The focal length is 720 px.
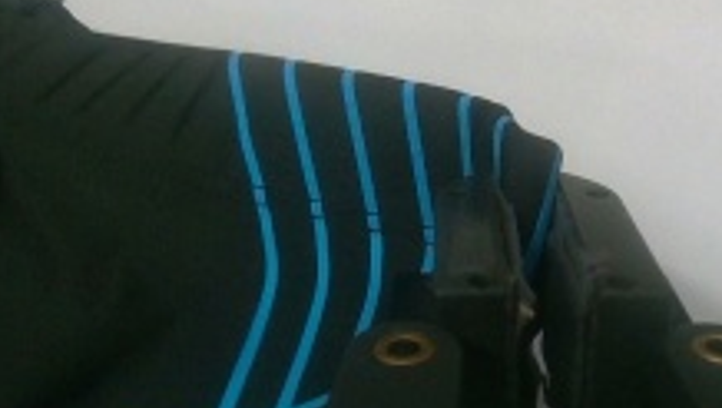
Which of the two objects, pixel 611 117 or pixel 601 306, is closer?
pixel 601 306

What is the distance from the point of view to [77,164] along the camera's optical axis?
17.6cm

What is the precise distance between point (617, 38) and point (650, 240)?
6.4 cm

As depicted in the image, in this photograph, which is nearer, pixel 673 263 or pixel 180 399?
pixel 180 399

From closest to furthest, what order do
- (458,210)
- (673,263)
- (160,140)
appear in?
(458,210), (673,263), (160,140)

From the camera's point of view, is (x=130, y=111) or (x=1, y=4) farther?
(x=1, y=4)

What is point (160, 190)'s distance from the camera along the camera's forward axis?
16.8 centimetres

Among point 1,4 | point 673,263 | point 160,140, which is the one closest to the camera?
point 673,263

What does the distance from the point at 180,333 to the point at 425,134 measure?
0.062m

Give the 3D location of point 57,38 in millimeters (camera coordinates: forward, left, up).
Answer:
(208, 82, 46)

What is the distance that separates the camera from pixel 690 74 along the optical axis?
0.180 m

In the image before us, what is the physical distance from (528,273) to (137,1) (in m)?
0.176

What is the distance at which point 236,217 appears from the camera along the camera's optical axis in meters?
0.160

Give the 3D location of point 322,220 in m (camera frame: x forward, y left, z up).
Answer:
(0.155, 0.007, -0.003)

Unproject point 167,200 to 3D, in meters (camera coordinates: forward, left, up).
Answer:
(0.167, 0.042, 0.001)

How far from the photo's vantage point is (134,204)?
168mm

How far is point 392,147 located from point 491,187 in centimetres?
4.6

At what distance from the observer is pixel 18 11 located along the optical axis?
22.0 centimetres

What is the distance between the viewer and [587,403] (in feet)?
0.250

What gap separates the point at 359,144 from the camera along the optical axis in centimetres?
15.7

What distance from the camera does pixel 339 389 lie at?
0.220 feet

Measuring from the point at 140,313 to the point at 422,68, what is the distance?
0.320 feet

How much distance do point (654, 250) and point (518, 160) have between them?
5.6 cm
